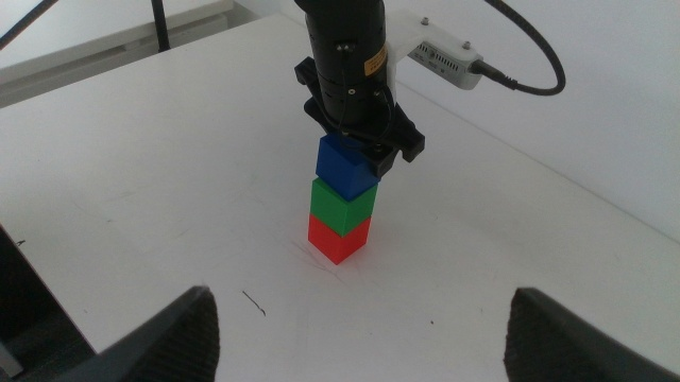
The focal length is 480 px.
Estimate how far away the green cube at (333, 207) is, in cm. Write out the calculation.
True span ≈ 6.6 cm
Opposite edges: (311, 205), (371, 212)
Span in pixels = √((371 - 311)² + (212 - 205)²) = 60 px
Distance from the camera = focal length · true span / span in pixels = 480 · 6.6 / 60 = 52.8 cm
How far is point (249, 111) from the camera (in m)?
0.737
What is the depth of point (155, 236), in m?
0.566
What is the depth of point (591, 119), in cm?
64.2
